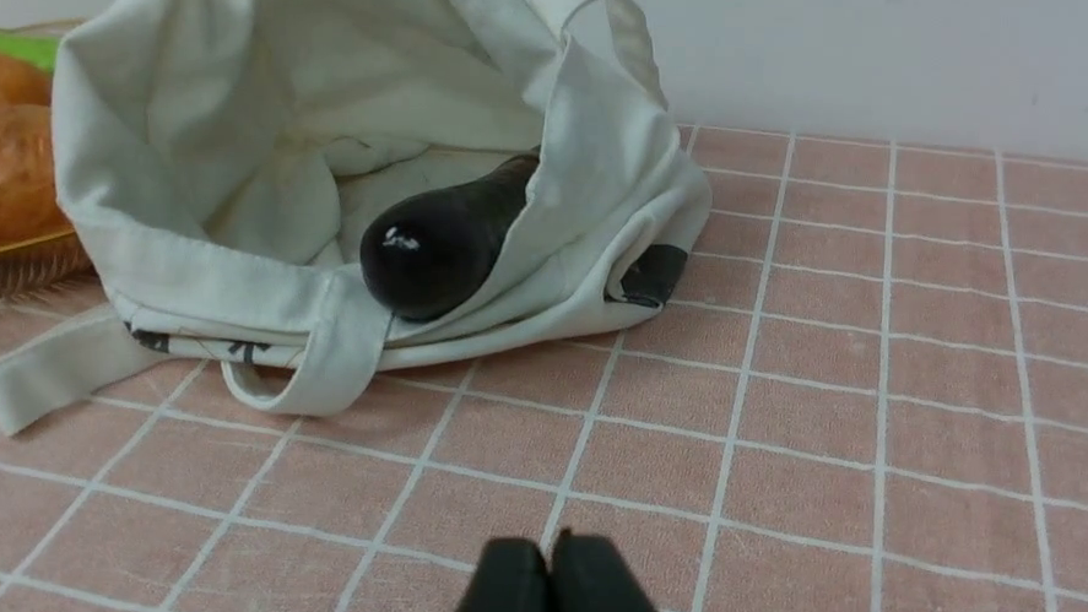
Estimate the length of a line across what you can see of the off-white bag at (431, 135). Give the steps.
Physical size ≈ 22.9 cm
Opposite edges: (55, 156), (672, 122)
Apparent size = √((672 − 55)² + (156 − 122)²) = 618 px
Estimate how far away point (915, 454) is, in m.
0.382
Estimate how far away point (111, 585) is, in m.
0.330
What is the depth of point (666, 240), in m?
0.457
